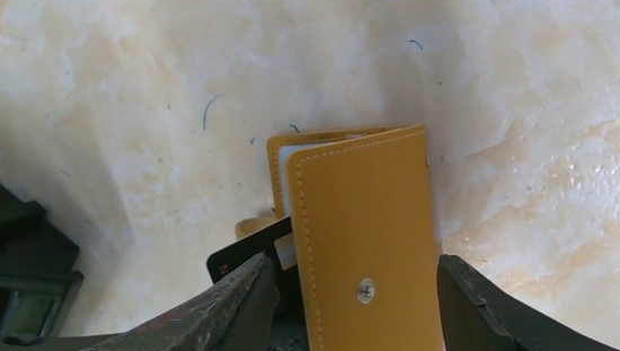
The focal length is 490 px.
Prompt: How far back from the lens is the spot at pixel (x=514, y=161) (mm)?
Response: 195 mm

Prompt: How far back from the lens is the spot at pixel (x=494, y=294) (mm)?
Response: 102 mm

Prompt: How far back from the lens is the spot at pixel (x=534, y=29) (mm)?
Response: 184 mm

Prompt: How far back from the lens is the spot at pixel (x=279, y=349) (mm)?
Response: 151 mm

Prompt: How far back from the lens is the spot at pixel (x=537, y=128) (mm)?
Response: 189 mm

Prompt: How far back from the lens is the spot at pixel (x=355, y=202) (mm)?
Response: 164 mm

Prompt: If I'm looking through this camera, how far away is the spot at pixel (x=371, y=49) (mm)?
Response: 212 mm

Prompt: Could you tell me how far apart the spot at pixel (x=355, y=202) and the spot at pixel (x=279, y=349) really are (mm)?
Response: 53 mm

